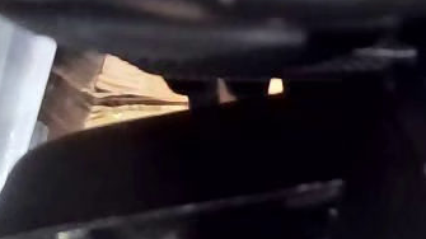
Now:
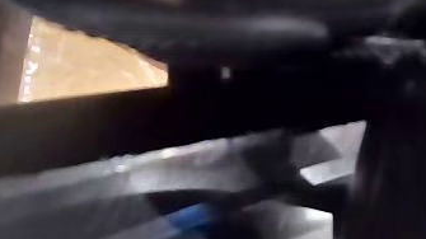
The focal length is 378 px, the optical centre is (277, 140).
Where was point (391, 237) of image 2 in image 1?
on the gripper
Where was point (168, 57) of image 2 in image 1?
on the gripper
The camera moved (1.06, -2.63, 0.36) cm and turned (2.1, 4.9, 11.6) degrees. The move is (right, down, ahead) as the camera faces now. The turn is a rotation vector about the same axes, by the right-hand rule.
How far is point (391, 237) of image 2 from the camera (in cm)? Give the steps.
In image 1: it moves with the camera, so can't triangulate
Depth by eye ≈ 6.6 cm
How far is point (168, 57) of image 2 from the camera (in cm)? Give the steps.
In image 1: it moves with the camera, so can't triangulate
Depth by eye ≈ 6.6 cm
